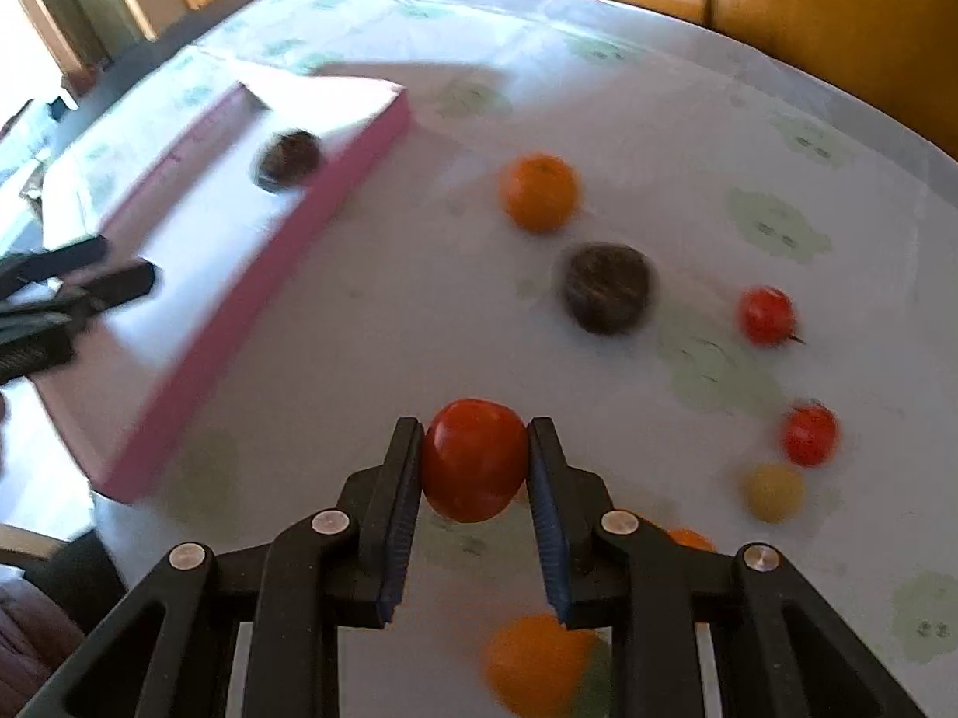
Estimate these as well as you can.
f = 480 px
Suppose the red tomato @ (476, 440) and the dark brown fruit @ (606, 285) traded spots. Would the red tomato @ (476, 440) then be nearer the camera than the dark brown fruit @ (606, 285)?
no

In a re-render with exponential distance fog, which would show weaker contrast, the red tomato @ (476, 440) or the dark brown fruit @ (606, 285)?
the dark brown fruit

